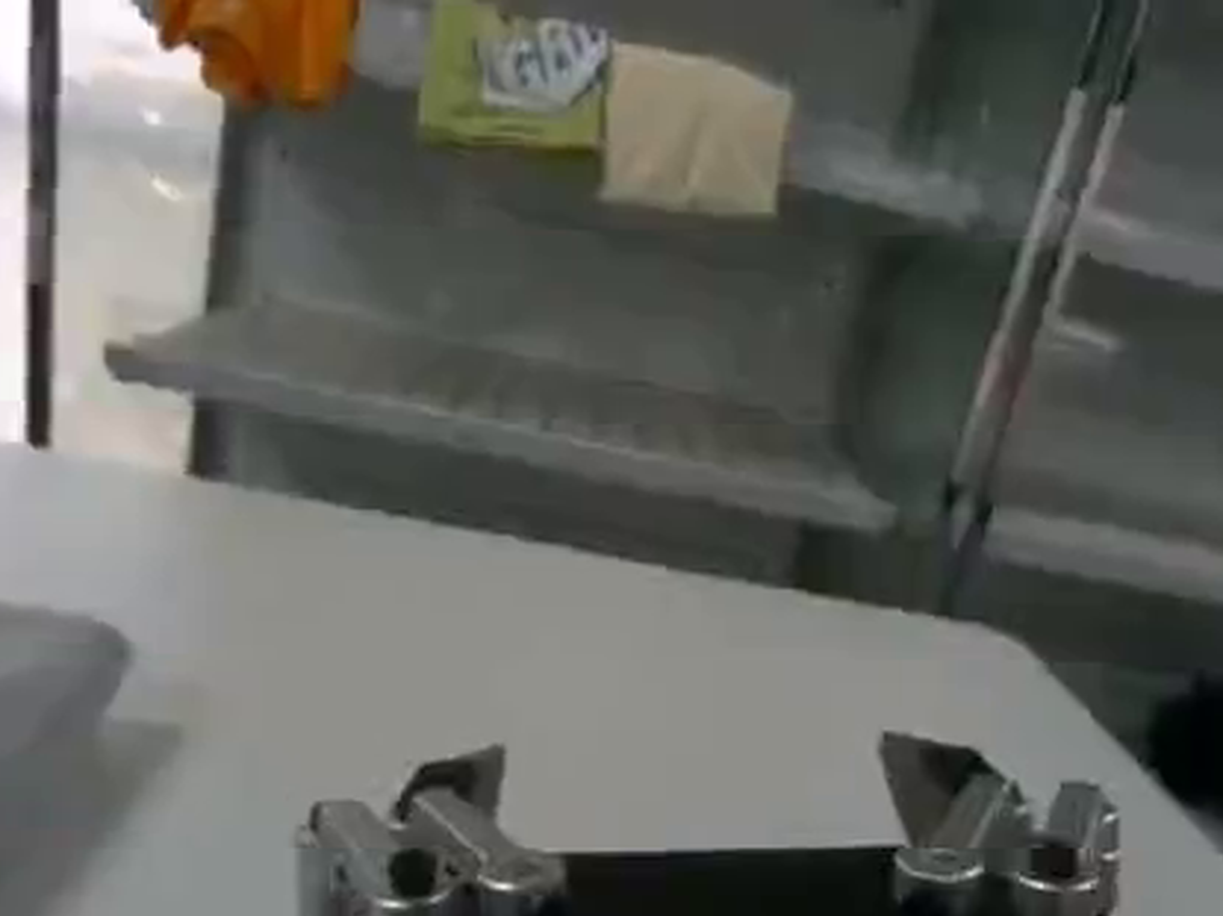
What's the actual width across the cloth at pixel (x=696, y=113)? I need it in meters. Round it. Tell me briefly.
The cloth at pixel (x=696, y=113) has a width of 0.18 meters.
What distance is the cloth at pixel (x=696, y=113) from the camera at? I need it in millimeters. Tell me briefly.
The distance between the lens and the cloth at pixel (x=696, y=113) is 1005 millimeters.
